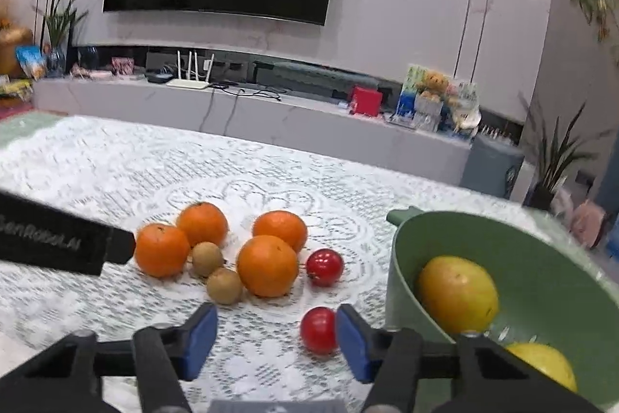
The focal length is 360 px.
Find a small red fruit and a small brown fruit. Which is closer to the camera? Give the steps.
Small red fruit: at (324, 267), depth ~ 28.5 cm
Small brown fruit: at (225, 289), depth ~ 24.9 cm
Comparison: 24.9 < 28.5
Closer: small brown fruit
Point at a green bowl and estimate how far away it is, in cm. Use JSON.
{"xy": [552, 302], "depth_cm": 23.7}
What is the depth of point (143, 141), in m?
0.548
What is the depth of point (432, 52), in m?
1.573
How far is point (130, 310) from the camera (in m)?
0.235
